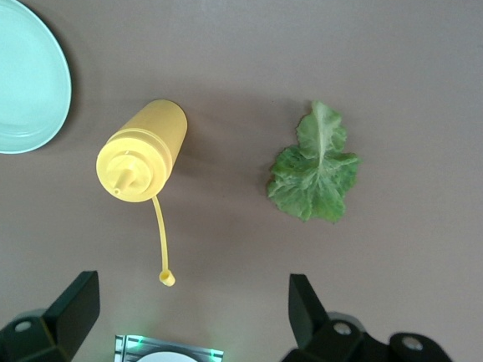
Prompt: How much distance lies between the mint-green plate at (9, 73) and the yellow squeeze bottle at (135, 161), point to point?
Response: 10.7 inches or so.

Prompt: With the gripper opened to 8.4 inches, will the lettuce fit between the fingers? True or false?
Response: True.

